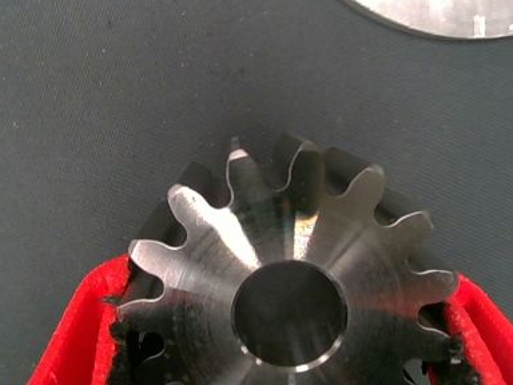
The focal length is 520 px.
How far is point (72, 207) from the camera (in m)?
0.154
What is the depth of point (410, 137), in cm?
16.2
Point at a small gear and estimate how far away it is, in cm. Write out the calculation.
Pixel: (297, 285)
Edges: (140, 373), (421, 242)
Size in the image = √((421 − 140)² + (373 − 242)²) = 310 px
Physical size ≈ 4.5 cm
Distance from the camera = focal length × physical size / size in the image = 520 × 4.5 / 310 = 7.5 cm
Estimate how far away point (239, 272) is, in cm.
7.4
